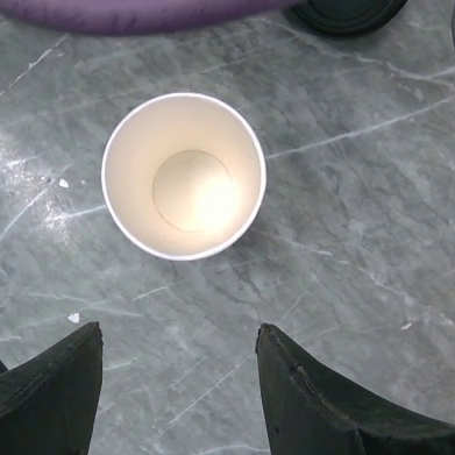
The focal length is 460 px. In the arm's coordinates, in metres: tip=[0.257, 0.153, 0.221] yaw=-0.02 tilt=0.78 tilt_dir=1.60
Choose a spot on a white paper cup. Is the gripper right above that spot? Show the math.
White paper cup: pixel (184, 168)
Spot straight below the gripper: (203, 274)
Gap right in the image ~ -0.014 m
Gap up in the image ~ 0.082 m
Image right, in the arm's axes = (cos(yaw), sin(yaw)) = (cos(-0.02), sin(-0.02)) = (1.000, -0.020)
Image up, in the arm's axes = (-sin(yaw), cos(yaw)) = (0.020, 1.000)
Move = gap right * image right + gap up * image up = -0.014 * (1.000, -0.020) + 0.082 * (0.020, 1.000) = (-0.012, 0.082) m
Target = tip + move = (0.257, 0.153) + (-0.012, 0.082) = (0.245, 0.235) m
Length of the move = sqrt((-0.012)**2 + 0.082**2) = 0.083 m
Lined up (within 0.02 m)? 0.083 >= 0.02, so no
